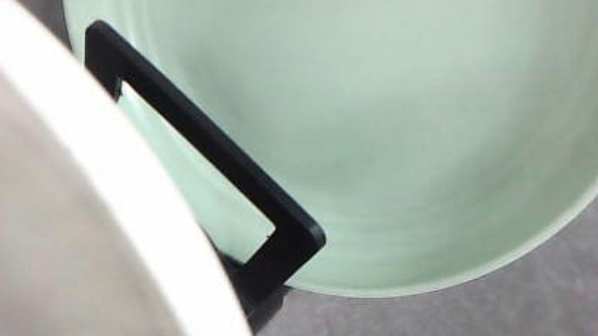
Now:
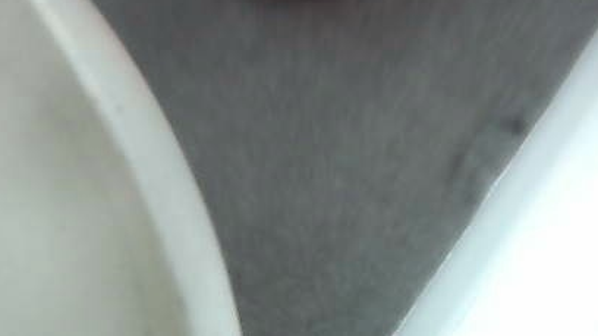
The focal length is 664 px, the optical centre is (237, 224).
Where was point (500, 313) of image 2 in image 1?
out of view
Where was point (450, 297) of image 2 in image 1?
out of view
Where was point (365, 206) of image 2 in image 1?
out of view
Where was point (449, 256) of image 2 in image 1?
out of view
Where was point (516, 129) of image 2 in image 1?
out of view
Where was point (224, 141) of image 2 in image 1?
out of view
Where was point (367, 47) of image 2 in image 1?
out of view
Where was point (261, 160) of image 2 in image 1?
out of view
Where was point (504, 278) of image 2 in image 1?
out of view
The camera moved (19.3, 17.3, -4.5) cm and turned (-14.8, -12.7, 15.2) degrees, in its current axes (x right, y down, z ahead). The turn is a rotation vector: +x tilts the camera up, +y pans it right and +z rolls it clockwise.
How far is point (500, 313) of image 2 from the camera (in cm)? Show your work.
Match in image 1: out of view, so can't triangulate
Depth by eye ≈ 28.2 cm
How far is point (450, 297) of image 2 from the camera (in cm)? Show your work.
Match in image 1: out of view, so can't triangulate
Depth by eye ≈ 28.4 cm
